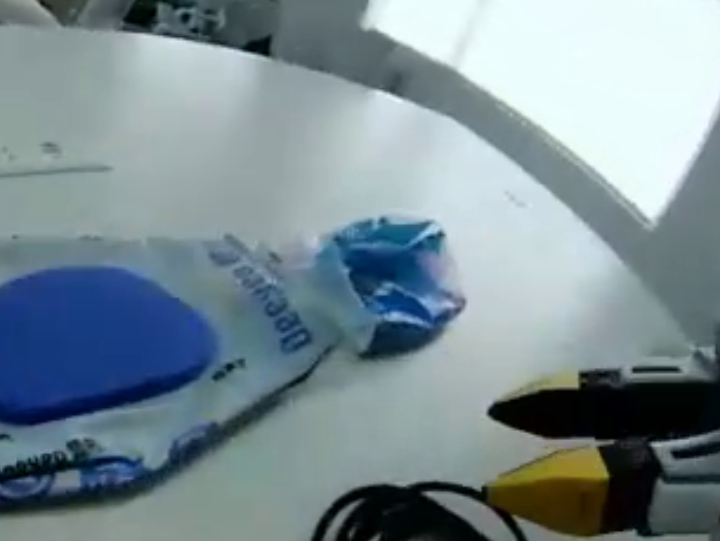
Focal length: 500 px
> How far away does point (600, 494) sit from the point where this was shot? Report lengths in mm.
Approximately 151 mm.
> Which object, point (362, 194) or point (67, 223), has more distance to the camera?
Point (362, 194).
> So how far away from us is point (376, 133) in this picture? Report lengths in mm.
Approximately 607 mm.
